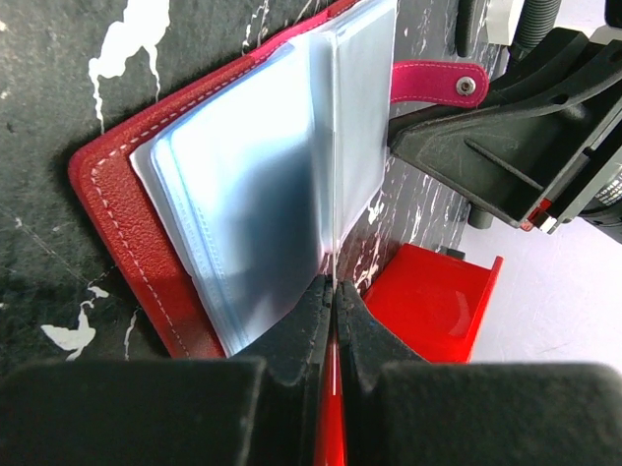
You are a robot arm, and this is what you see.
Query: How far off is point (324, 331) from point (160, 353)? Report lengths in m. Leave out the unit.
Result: 0.056
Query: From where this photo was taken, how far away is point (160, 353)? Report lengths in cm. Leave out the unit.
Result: 12.5
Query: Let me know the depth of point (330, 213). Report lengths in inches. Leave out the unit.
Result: 7.3
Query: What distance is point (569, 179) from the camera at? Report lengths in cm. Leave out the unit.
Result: 21.2
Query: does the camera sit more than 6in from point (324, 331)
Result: no
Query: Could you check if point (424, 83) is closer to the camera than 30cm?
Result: yes
